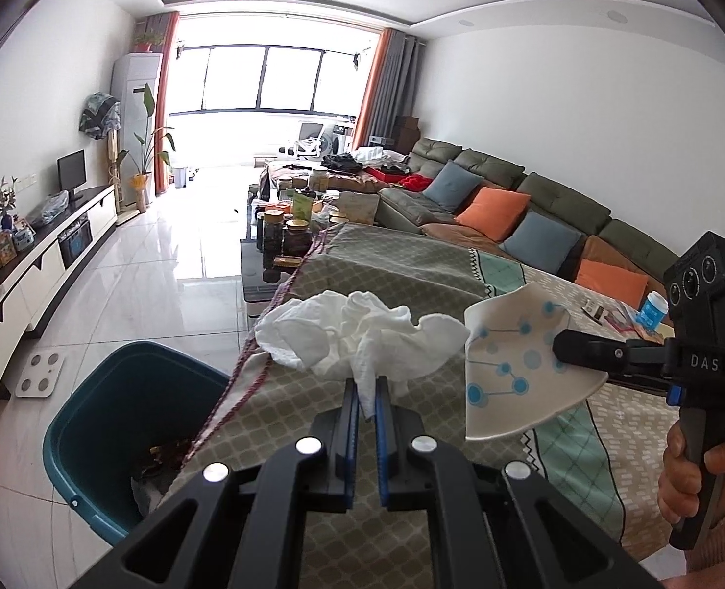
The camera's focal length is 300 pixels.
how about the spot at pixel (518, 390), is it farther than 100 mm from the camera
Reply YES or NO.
YES

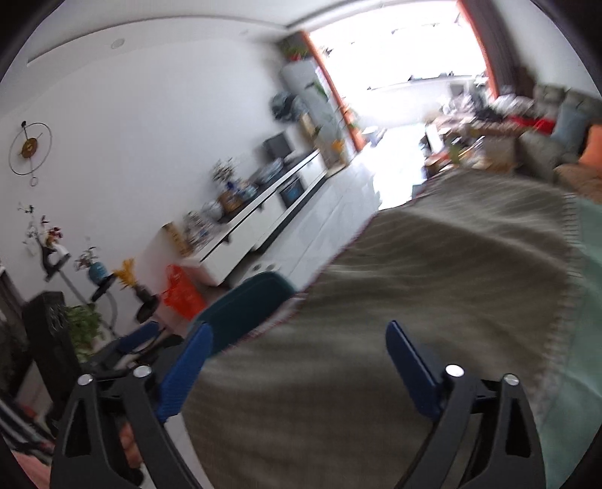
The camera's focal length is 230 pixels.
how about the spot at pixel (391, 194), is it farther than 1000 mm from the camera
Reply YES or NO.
YES

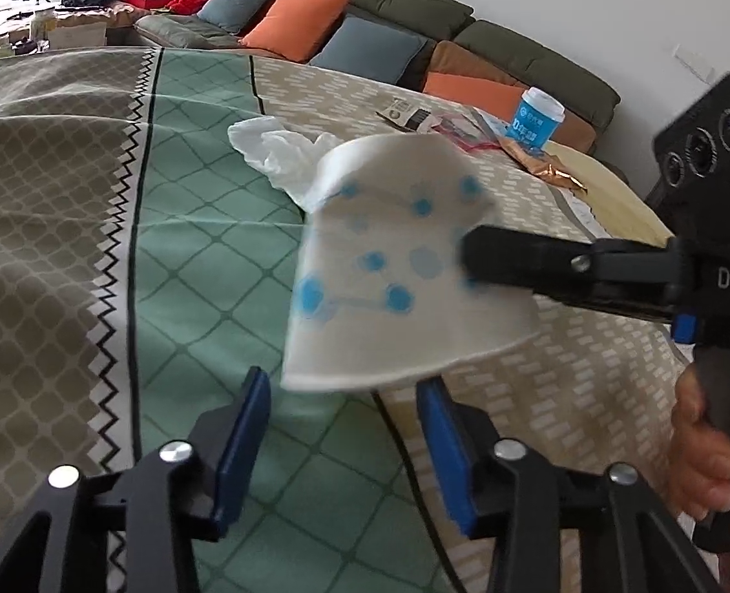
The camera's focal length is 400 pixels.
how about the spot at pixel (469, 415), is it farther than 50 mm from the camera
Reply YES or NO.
YES

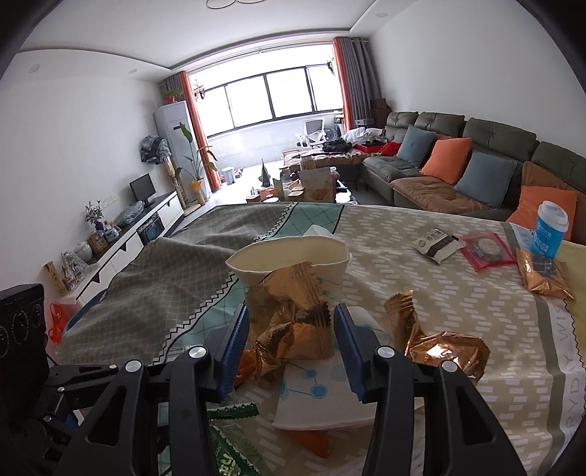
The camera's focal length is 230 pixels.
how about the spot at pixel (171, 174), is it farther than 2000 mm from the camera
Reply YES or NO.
YES

